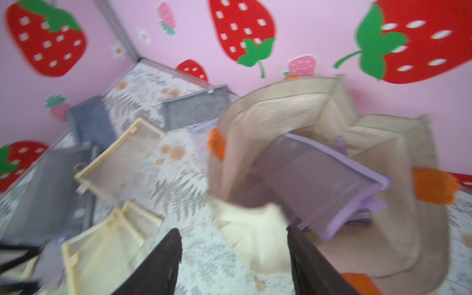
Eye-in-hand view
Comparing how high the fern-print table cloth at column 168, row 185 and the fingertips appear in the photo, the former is higher.
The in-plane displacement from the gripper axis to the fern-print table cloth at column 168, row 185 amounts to 0.178m to the left and 0.203m down.
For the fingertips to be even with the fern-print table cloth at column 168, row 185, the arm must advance 0.288m.
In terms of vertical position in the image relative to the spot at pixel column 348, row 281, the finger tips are further up.
